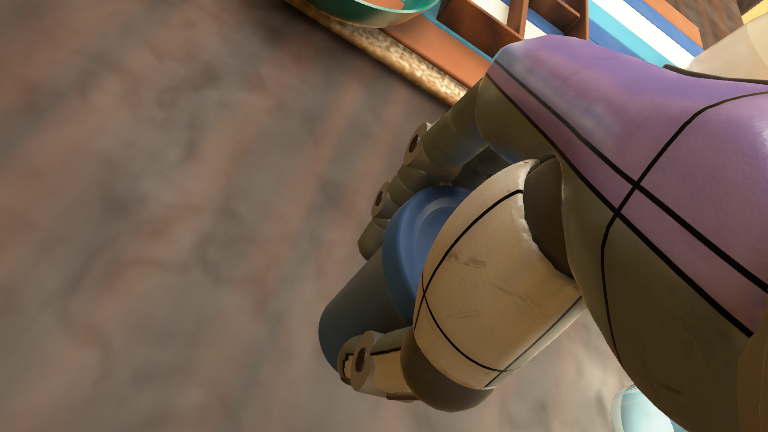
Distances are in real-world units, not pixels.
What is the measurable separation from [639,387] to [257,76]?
303 millimetres

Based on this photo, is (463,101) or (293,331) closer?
(463,101)

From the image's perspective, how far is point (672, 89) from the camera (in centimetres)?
7.6

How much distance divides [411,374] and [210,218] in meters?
0.186

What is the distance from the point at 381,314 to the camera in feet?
0.529

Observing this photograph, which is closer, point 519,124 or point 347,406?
point 519,124

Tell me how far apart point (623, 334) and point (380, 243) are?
0.402 feet

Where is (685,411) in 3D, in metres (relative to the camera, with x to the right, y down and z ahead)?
(0.036, 0.023, 0.064)

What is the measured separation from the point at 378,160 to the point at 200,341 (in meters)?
0.164

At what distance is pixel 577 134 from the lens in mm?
84

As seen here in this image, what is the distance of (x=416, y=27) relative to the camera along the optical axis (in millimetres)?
414

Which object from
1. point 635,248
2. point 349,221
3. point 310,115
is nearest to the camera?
point 635,248

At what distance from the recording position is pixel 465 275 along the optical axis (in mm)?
95

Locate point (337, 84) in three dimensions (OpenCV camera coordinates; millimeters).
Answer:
(-32, -90, 363)

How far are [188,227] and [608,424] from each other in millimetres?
286

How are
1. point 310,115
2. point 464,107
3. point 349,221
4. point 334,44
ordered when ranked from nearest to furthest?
1. point 464,107
2. point 349,221
3. point 310,115
4. point 334,44

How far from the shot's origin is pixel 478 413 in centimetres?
29.7

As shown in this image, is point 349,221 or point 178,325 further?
point 349,221

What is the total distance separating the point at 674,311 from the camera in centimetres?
6.0

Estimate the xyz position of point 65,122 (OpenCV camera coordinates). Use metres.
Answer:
(-0.154, -0.045, 0.257)

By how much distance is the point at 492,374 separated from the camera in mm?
105

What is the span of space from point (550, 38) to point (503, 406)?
0.242 m

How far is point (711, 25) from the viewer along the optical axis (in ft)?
2.846
